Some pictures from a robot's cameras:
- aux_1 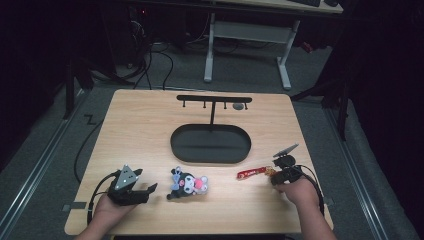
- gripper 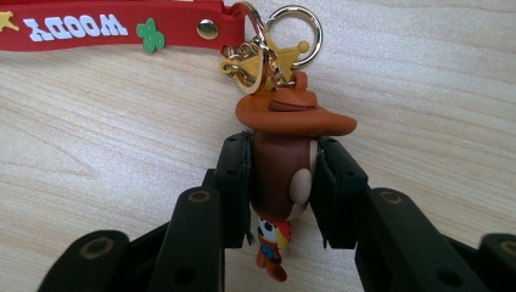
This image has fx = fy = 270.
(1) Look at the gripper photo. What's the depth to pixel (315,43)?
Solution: 4 inches
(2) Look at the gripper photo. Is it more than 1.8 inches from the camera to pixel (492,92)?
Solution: yes
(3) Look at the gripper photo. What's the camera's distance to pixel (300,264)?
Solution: 4 inches
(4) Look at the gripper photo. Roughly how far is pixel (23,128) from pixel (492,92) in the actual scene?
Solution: 8 inches
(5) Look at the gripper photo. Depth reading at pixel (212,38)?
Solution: 4 inches
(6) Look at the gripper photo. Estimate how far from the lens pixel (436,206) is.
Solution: 4 inches
